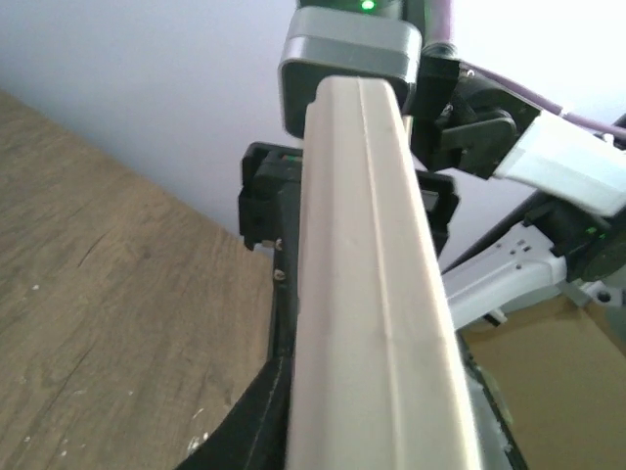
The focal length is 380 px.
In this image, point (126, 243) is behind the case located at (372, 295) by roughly 428 mm.
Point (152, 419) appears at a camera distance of 348 mm.
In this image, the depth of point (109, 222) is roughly 491 mm.
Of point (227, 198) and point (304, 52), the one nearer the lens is point (304, 52).
